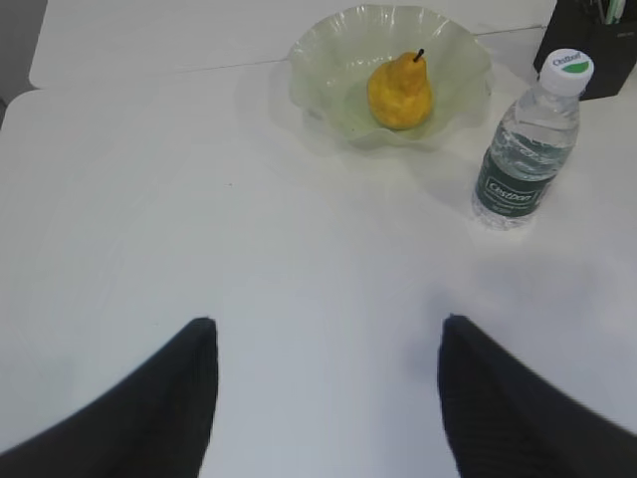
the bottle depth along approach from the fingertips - 27.2 centimeters
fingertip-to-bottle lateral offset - right 16.0 centimeters
